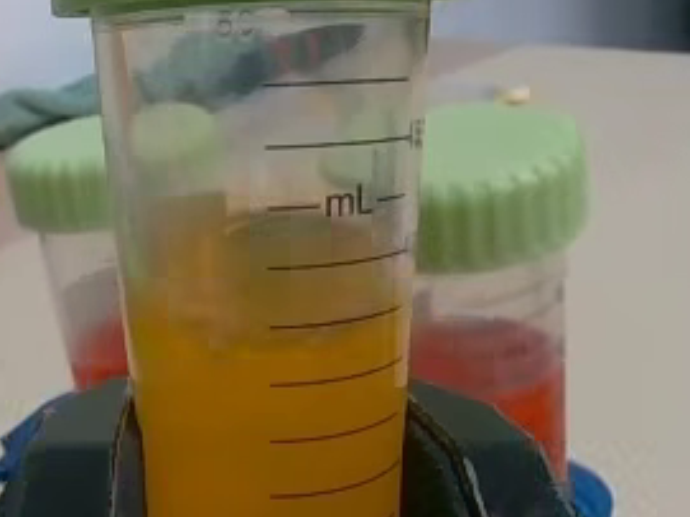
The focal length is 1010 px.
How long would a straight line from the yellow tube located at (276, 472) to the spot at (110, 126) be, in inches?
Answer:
1.2 inches
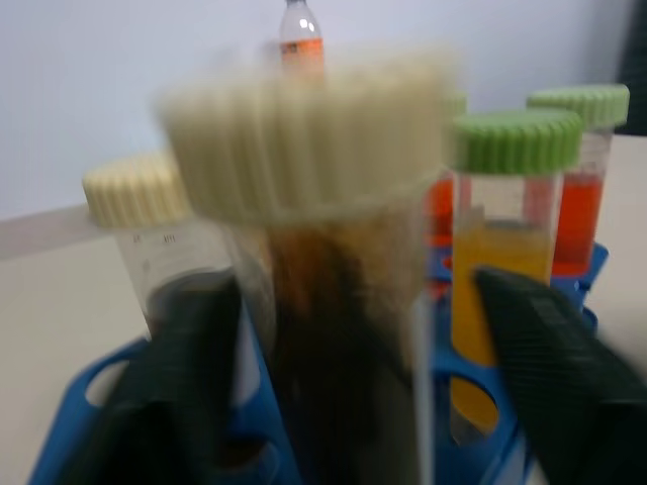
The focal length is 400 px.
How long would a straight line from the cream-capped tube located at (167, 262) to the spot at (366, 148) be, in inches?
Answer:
2.5 inches
